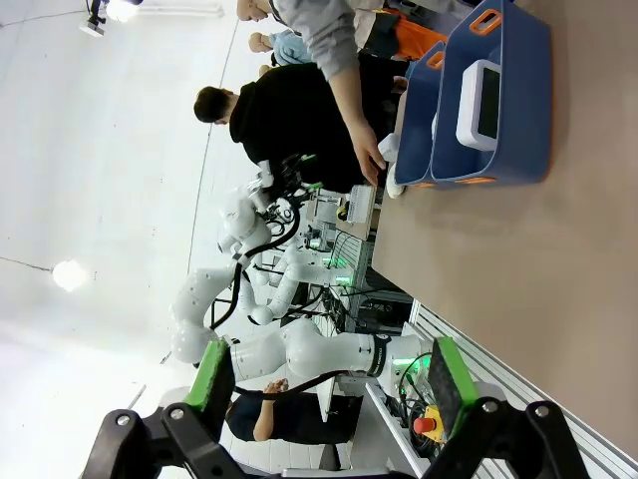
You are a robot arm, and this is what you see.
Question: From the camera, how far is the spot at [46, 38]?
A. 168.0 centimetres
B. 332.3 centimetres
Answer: B

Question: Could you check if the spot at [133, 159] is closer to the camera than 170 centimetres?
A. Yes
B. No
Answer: B

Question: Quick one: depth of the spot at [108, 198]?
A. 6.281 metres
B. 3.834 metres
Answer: B

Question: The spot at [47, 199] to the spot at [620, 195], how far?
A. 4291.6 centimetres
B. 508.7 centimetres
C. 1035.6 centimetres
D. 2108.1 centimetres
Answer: B

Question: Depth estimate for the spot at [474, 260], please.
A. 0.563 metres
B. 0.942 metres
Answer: A

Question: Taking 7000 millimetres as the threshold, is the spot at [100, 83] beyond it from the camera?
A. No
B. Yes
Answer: A

